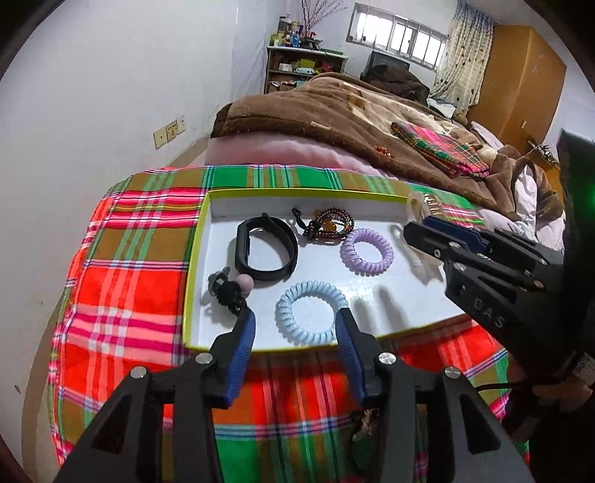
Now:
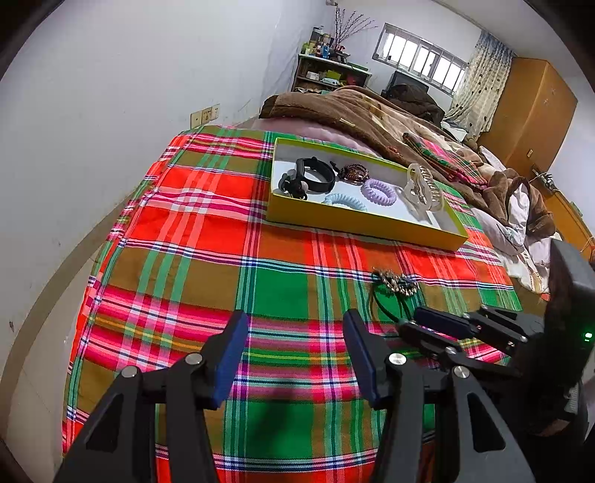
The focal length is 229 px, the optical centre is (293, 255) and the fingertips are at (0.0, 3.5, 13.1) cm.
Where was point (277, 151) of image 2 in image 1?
[212, 210]
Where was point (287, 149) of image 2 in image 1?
[226, 203]
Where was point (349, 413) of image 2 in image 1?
out of view
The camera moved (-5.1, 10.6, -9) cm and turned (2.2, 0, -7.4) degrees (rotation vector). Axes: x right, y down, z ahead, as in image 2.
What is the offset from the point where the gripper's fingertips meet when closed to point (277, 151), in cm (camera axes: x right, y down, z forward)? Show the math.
In image 1: (212, 210)
Lens distortion: small
Without the rotation = (212, 210) rotated by (-2.2, 0, 7.4) degrees = (218, 209)
Disparity in x = 218 - 277 = -59 px
Pixels from centre = 218 - 293 = -75 px
Depth = (focal length × move right - pixels from centre × move ahead) / disparity = (229 × (-5.1) - (-75) × (-9)) / (-59) = (-1167.9 - 675) / (-59) = -1842.9 / (-59) = 31.2 cm
Right of the camera ≈ -2.4 cm
Down from the camera ≈ -15.3 cm
From the fingertips = (right, down, depth) - fingertips = (-2.4, -15.3, 31.2) - (0.0, 3.5, 13.1) = (-2.4, -18.8, 18.1) cm
Would closing now pinch that exact spot? no
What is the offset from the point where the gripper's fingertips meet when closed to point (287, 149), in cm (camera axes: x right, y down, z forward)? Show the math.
In image 1: (226, 203)
Lens distortion: too large to triangulate
Depth by eye ≈ 31.0 cm
Right of the camera ≈ -1.0 cm
Down from the camera ≈ -15.6 cm
From the fingertips = (right, down, depth) - fingertips = (-1.0, -15.6, 31.0) - (0.0, 3.5, 13.1) = (-1.0, -19.1, 17.9) cm
Would closing now pinch that exact spot? no
